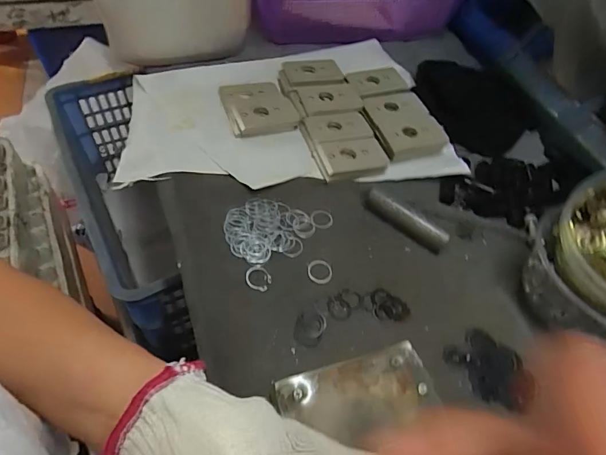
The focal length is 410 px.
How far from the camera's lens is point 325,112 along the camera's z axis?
51.5cm

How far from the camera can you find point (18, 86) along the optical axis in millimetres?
1645

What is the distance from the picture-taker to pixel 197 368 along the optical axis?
0.748ft

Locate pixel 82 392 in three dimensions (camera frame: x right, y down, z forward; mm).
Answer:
(-121, 90, 223)

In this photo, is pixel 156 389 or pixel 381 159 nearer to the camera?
pixel 156 389

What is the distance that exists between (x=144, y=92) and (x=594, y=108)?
0.57 m

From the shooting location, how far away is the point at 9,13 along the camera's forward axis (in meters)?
1.37

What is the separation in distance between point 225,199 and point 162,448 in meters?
0.28

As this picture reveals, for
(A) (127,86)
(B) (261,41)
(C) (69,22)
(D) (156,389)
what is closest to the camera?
(D) (156,389)

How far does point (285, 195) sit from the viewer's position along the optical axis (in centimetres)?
44.5

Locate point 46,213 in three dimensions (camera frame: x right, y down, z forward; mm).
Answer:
(-478, -26, 759)

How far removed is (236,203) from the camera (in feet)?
1.42

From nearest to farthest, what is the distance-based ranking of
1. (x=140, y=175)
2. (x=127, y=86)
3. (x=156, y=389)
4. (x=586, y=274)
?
(x=156, y=389)
(x=586, y=274)
(x=140, y=175)
(x=127, y=86)

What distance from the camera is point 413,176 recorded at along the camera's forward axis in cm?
47.6

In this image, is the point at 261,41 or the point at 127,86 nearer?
the point at 261,41

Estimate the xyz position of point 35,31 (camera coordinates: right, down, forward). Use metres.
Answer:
(-0.960, -0.703, 1.463)

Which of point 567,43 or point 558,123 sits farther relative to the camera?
point 558,123

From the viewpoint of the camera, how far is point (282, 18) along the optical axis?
23.41 inches

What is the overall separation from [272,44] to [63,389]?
0.56 m

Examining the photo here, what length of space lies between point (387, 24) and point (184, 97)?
334mm

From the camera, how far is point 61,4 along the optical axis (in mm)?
1366

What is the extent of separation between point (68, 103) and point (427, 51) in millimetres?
643

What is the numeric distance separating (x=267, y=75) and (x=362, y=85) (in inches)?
5.23
